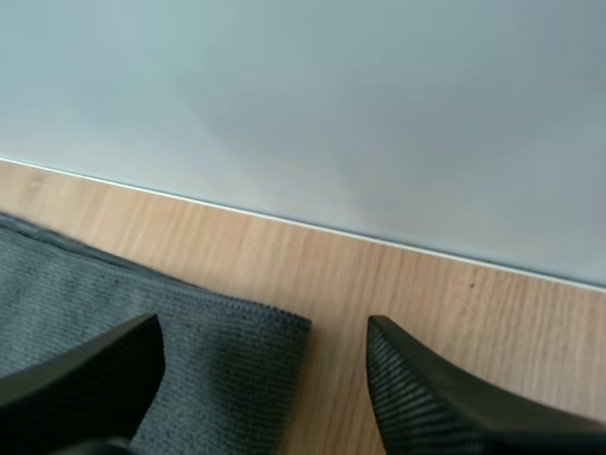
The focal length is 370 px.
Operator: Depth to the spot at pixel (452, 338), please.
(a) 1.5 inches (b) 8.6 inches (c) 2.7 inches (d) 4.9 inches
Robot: d
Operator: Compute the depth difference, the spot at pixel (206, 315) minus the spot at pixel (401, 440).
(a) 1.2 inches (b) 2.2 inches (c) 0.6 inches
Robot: b
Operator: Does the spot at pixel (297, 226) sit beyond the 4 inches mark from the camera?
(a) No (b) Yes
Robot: b
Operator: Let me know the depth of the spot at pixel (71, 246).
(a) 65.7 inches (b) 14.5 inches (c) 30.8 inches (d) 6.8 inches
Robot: d
